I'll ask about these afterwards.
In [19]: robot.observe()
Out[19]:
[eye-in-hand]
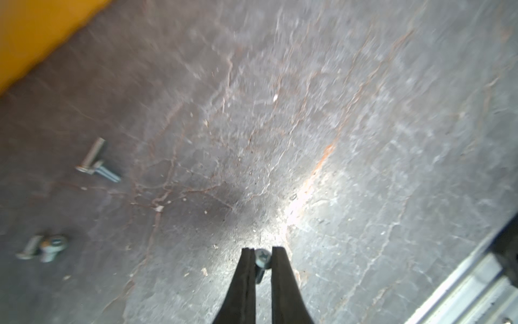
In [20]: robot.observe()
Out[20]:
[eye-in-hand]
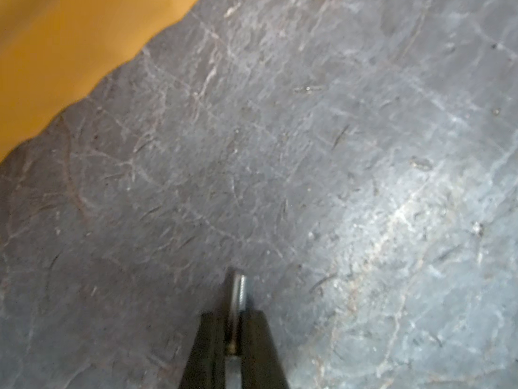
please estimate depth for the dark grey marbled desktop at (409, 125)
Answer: 3.6 inches
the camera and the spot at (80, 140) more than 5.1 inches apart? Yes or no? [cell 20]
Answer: no
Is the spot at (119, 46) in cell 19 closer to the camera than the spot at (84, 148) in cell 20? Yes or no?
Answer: no
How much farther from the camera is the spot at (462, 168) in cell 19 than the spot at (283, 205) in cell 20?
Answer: 2.6 inches
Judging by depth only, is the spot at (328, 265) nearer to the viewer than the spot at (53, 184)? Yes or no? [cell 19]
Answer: no
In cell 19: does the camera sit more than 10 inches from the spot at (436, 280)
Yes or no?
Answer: no
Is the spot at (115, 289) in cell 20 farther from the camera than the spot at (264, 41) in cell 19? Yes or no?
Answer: no
